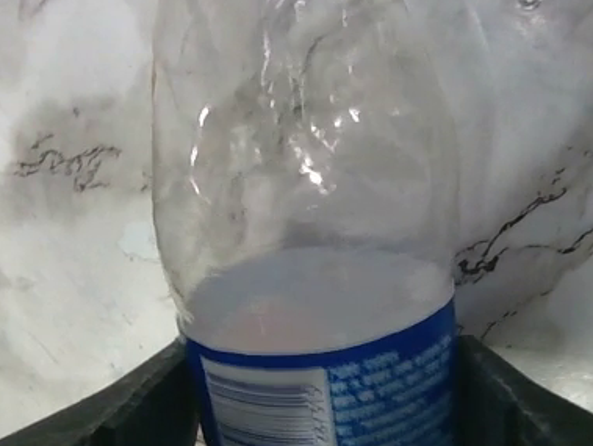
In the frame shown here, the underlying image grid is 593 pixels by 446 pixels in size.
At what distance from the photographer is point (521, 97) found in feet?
0.421

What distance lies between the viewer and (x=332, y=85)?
0.134 m

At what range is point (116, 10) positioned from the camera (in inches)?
6.53

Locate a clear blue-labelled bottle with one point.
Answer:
[319,172]

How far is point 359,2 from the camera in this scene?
134 mm

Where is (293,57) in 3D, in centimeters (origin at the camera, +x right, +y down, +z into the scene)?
(0.0, -3.6, 13.6)

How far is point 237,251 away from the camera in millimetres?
116

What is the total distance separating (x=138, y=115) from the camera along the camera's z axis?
0.568 ft

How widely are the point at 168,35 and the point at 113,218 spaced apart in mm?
58

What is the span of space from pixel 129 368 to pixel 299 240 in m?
0.117

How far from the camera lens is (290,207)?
0.388 feet

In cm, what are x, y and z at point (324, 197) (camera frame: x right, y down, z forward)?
(0.6, -0.5, 11.9)

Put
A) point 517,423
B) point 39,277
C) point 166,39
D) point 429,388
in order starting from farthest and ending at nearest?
point 39,277
point 166,39
point 429,388
point 517,423

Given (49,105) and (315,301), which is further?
(49,105)

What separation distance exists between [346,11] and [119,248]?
0.100 meters

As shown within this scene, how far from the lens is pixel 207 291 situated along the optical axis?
114 millimetres

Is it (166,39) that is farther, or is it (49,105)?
(49,105)
